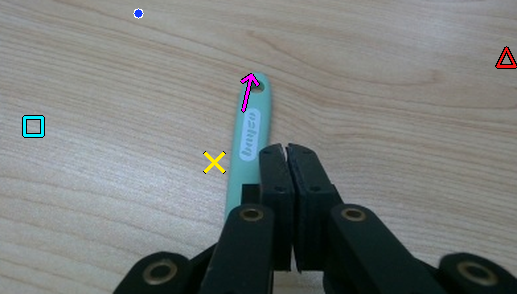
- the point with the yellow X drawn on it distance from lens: 124 mm
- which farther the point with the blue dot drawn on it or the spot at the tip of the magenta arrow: The point with the blue dot drawn on it
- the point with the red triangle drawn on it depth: 145 mm
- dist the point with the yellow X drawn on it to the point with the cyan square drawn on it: 85 mm
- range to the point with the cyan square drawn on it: 131 mm
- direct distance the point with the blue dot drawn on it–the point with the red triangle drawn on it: 195 mm
